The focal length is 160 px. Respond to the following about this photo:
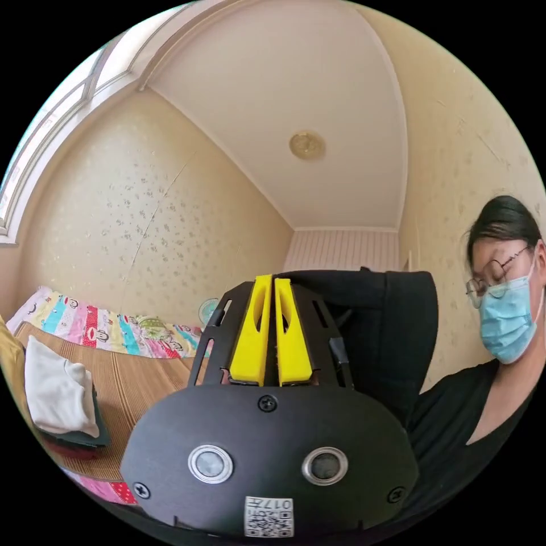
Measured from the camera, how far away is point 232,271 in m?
2.447

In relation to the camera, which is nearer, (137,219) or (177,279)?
(137,219)

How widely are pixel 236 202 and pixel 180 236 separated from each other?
99.3cm

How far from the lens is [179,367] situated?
100.9cm

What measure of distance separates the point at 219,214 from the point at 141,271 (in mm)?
1263

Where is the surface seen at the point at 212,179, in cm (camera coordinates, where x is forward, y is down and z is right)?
(186.4, -135.9, -85.4)

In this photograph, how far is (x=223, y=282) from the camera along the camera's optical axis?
2.357 meters

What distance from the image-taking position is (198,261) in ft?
6.543

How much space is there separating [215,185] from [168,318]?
1.872m

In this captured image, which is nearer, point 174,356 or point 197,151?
point 174,356

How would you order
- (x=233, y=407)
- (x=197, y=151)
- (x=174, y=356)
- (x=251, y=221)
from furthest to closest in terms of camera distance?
(x=251, y=221) > (x=197, y=151) > (x=174, y=356) > (x=233, y=407)

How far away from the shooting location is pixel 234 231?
2.336 meters

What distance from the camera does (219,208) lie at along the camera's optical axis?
2058 millimetres

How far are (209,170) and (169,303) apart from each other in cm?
182.3

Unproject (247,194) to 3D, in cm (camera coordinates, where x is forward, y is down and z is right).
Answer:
(234.9, -135.0, -45.3)

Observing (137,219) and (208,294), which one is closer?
(137,219)

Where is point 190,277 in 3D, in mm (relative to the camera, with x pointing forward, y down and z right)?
(1938, -18, -1112)

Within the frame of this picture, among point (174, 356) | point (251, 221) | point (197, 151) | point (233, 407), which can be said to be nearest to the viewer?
point (233, 407)

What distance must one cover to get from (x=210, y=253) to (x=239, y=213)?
0.770 m

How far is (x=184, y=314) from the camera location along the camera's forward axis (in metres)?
1.941

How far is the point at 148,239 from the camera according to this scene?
1432mm

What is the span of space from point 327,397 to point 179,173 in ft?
7.533

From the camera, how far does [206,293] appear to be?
2170 millimetres
